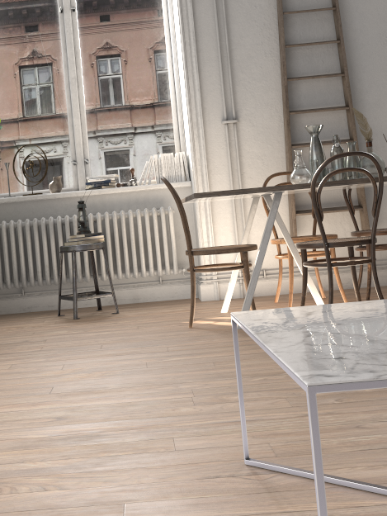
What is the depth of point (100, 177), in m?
6.03
